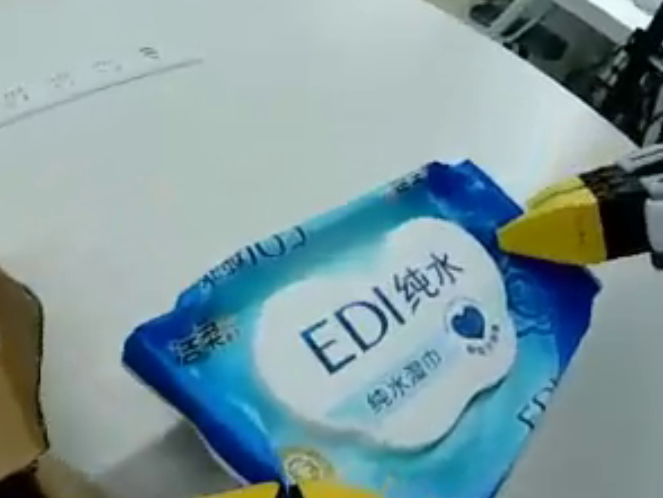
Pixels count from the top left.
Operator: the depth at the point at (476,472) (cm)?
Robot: 14.5
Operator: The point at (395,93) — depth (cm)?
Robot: 41.9
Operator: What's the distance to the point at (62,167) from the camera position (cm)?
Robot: 26.3
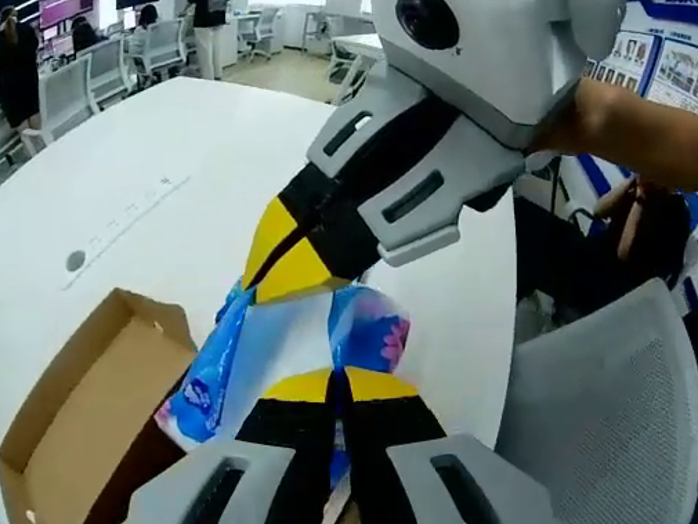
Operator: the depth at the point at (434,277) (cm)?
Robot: 38.5
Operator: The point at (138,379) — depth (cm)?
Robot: 22.3
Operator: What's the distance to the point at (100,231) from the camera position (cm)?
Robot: 33.0
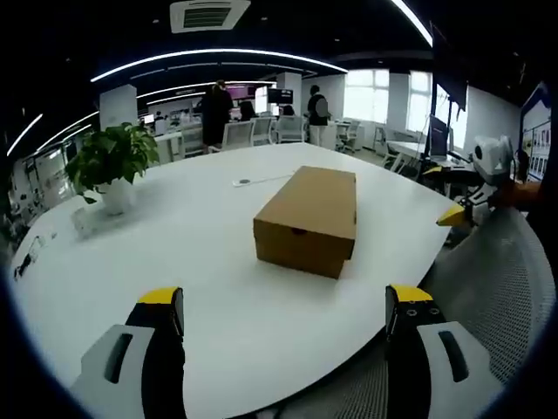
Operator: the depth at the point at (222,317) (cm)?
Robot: 21.9
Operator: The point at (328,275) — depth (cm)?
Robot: 28.8
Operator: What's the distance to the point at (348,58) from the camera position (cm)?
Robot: 373.3
